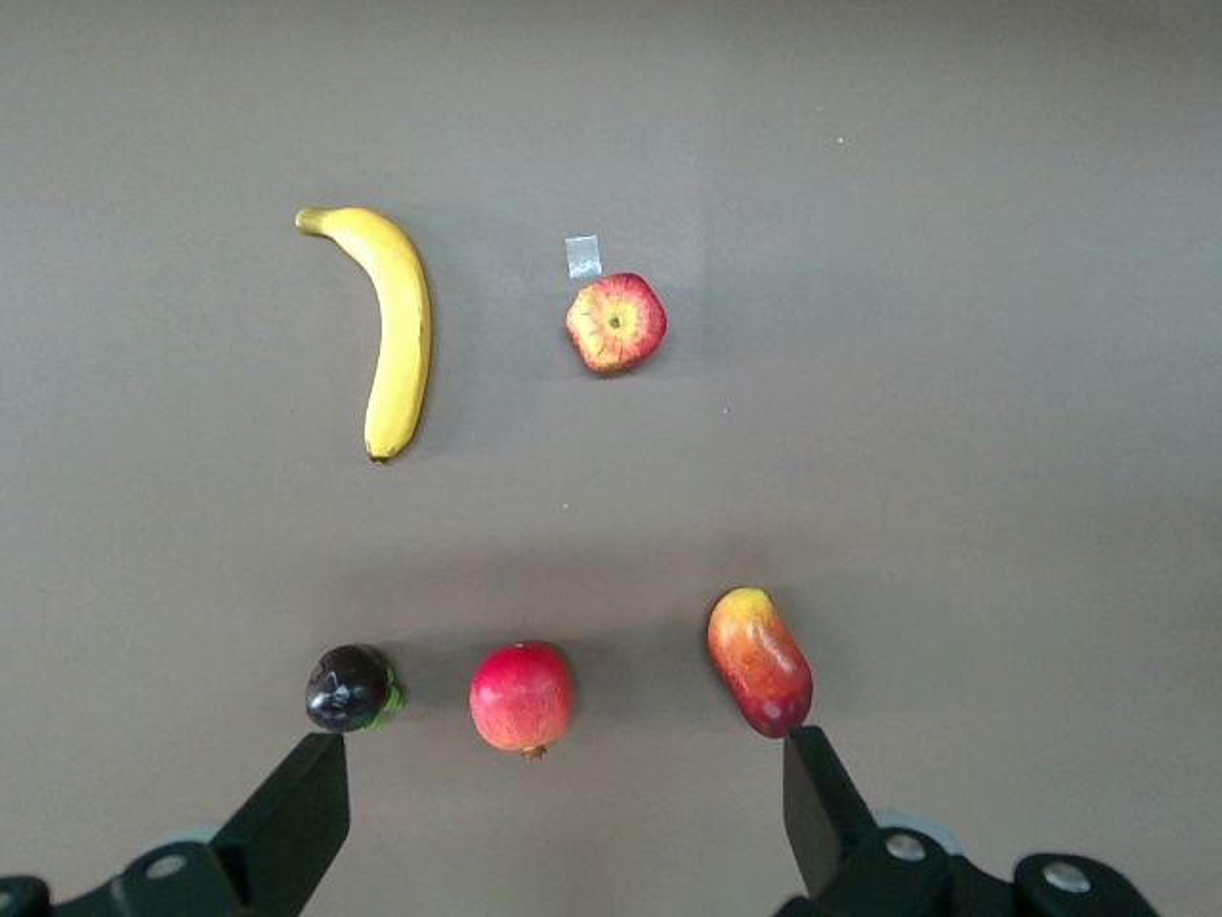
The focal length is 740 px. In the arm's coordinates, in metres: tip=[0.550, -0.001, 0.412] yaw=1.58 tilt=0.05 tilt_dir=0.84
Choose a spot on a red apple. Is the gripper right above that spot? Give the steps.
Red apple: pixel (617, 316)
Spot straight below the gripper: (583, 480)
Error right in the image ≈ 0.027 m
Error up in the image ≈ 0.124 m
Image right, in the arm's axes = (cos(yaw), sin(yaw)) = (cos(1.58), sin(1.58)) = (-0.009, 1.000)
Image up, in the arm's axes = (-sin(yaw), cos(yaw)) = (-1.000, -0.009)
Move = error right · image right + error up · image up = 0.027 · (-0.009, 1.000) + 0.124 · (-1.000, -0.009) = (-0.124, 0.026) m
New position = tip + move = (0.550, -0.001) + (-0.124, 0.026) = (0.426, 0.025) m
Length of the move = √((-0.124)² + 0.026²) = 0.127 m
Lined up (within 0.02 m)? 0.127 ≥ 0.02, so no
